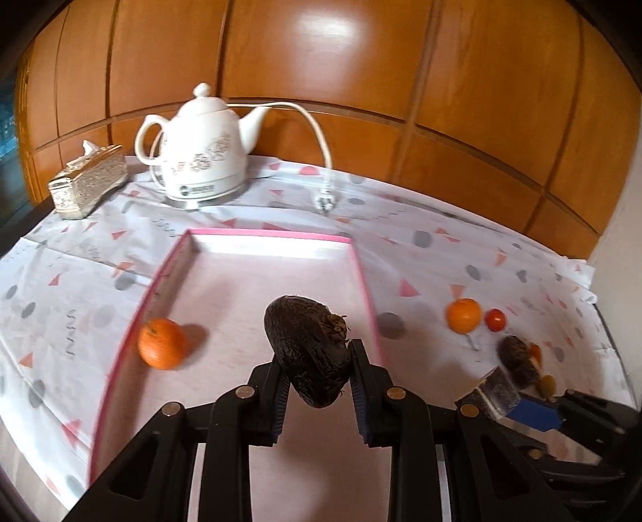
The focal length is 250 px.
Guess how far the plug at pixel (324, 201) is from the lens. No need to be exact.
About 36 cm.
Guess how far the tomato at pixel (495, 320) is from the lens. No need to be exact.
About 24 cm.
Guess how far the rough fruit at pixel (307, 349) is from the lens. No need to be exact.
About 9 cm.
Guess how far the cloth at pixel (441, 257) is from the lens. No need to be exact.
About 34 cm.
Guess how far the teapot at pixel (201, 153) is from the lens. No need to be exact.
About 29 cm.
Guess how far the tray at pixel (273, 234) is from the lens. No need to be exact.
About 26 cm.
